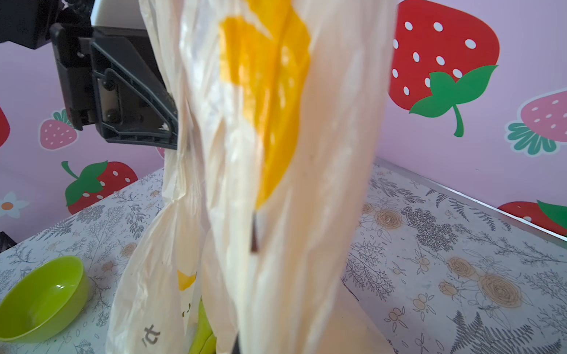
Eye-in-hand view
1. What's the distance to the lime green bowl at (x=41, y=300) from the camera position (inches)?
approximately 14.6 in
2. How far away does the spot at (x=486, y=353) sit from the point where this was shot (inches)?
approximately 11.4 in
3. What's nearer the camera in this picture, the spot at (x=47, y=94) or the spot at (x=74, y=38)?
the spot at (x=74, y=38)
4. Now determine: the spot at (x=31, y=187) or the spot at (x=462, y=107), which is farther from the camera?
the spot at (x=31, y=187)
5. Estimate how far from the lens the spot at (x=11, y=156) is. Report lengths in inches.
approximately 18.7 in
6. Camera distance of the spot at (x=383, y=193) (inches)?
approximately 18.6 in
7. Distance, the spot at (x=486, y=353) to the lime green bowl at (x=41, y=300) (inches)?
approximately 23.6 in
